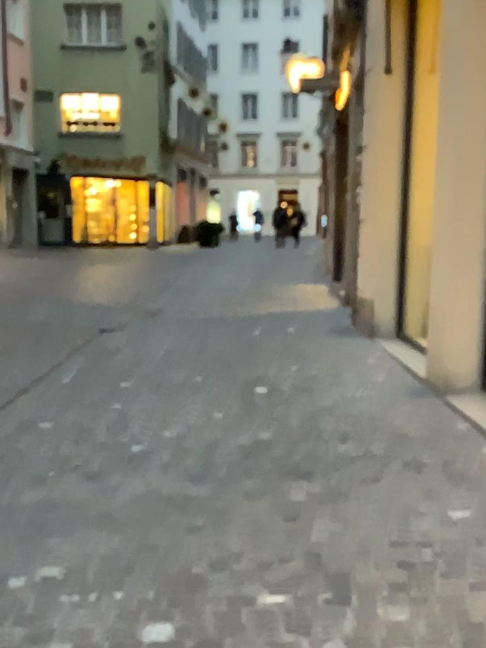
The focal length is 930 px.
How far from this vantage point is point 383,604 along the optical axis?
291cm

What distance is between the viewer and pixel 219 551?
3439 mm

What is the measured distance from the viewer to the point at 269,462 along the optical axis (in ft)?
15.3

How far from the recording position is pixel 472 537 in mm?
3540

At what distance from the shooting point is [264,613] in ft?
9.41

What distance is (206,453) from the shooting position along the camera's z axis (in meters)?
4.85

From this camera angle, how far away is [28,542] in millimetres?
3566

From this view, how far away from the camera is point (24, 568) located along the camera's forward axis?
3.27 meters
